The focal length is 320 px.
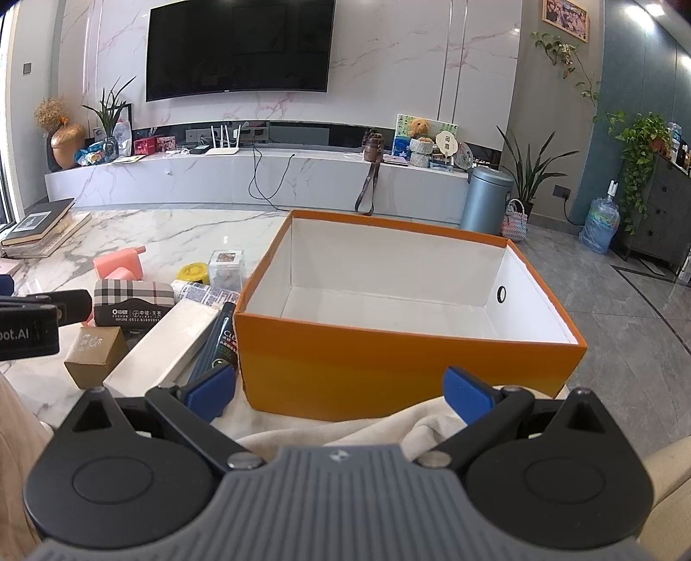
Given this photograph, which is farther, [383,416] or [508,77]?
[508,77]

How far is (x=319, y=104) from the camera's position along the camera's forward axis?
1773 millimetres

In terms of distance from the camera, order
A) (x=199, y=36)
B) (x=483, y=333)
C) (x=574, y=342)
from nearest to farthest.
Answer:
(x=574, y=342)
(x=483, y=333)
(x=199, y=36)

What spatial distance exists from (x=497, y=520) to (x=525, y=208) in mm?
2215

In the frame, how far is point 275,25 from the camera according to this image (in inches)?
55.00

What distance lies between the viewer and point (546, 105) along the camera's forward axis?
5.416 feet

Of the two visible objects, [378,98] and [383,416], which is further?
[378,98]

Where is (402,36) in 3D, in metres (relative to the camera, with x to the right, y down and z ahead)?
(0.380, -1.545, 1.493)

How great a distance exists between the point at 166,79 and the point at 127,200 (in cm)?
88.2

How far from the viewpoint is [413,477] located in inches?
1.97

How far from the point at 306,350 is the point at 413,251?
240 millimetres

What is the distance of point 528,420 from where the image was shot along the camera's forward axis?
0.08 meters

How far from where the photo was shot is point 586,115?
1.61 metres

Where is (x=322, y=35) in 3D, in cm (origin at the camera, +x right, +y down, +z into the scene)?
(-10.1, -148.0, 144.0)

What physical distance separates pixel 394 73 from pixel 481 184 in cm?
87.2

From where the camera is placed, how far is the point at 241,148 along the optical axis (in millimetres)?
1860

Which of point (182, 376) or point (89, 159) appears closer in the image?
point (182, 376)

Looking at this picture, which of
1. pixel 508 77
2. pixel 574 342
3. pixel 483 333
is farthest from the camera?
pixel 508 77

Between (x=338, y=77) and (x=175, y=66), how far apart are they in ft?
3.51

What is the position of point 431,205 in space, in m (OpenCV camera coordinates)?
(0.553, -0.516, 1.864)

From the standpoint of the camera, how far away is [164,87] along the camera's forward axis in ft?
5.18

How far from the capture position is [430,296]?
1.498ft
